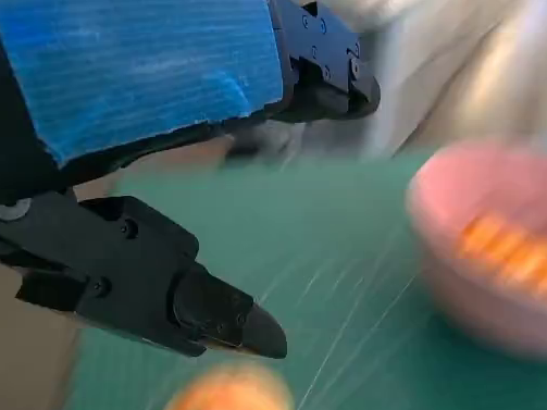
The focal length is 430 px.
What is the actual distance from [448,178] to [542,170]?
82 millimetres

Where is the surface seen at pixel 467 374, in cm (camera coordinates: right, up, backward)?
(14.1, -12.3, -29.6)

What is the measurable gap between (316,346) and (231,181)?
9.97 inches

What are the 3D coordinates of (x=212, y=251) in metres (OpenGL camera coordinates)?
(-0.057, -0.045, -0.406)

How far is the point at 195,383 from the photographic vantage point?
0.289m

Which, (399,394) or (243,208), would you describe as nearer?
(399,394)

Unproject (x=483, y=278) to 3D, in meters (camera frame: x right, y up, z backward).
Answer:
(0.128, -0.045, -0.252)

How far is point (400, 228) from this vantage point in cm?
44.1

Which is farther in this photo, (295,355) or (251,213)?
(251,213)

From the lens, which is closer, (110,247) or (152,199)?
(110,247)

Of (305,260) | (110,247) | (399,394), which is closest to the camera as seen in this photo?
(110,247)

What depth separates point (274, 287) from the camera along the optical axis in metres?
0.368

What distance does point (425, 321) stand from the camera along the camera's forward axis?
338 millimetres

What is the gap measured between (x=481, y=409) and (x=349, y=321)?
0.364ft

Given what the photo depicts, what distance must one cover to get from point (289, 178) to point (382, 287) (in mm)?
199

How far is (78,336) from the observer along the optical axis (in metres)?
0.320

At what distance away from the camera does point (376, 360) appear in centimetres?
30.7

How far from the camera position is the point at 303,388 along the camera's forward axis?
289 millimetres

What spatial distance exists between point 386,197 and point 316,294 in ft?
0.594

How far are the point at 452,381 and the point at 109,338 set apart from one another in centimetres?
25.4

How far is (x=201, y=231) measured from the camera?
43.2cm

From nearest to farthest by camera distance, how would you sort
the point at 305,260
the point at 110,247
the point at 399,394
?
the point at 110,247
the point at 399,394
the point at 305,260

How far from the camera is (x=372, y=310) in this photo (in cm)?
34.7
